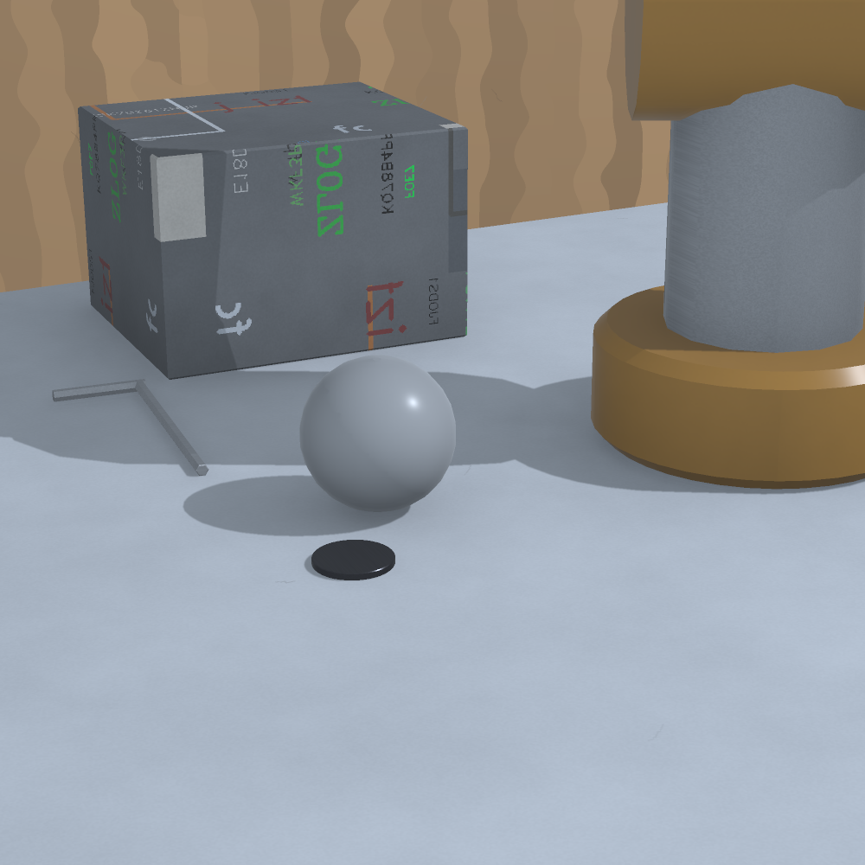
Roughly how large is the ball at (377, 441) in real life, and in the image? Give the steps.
Actual size ≈ 4.2 cm
Endpoints: (377, 355), (377, 511)
Size in pixels = 511 − 355 = 156 px
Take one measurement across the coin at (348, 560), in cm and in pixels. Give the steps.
Actual size ≈ 2.1 cm
Endpoints: (311, 560), (394, 560)
Size in pixels = 394 − 311 = 83 px
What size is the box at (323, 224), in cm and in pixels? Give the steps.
Actual size ≈ 14.1 cm
Endpoints: (86, 246), (467, 212)
Size in pixels = √((467 − 86)² + (246 − 212)²) = 383 px
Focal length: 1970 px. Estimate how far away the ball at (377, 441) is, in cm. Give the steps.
Distance from the camera = focal length × actual size / size in pixels = 1970 × 4.2 / 156 = 53.0 cm
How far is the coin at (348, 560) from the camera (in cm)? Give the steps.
Distance from the camera = focal length × actual size / size in pixels = 1970 × 2.1 / 83 = 49.8 cm
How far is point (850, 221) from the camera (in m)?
0.555
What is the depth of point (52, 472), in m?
0.570
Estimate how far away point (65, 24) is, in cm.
106.3
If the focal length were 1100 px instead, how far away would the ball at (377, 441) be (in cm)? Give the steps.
Distance from the camera = focal length × actual size / size in pixels = 1100 × 4.2 / 156 = 29.6 cm
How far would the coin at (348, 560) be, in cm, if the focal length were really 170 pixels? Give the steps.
Distance from the camera = focal length × actual size / size in pixels = 170 × 2.1 / 83 = 4.3 cm
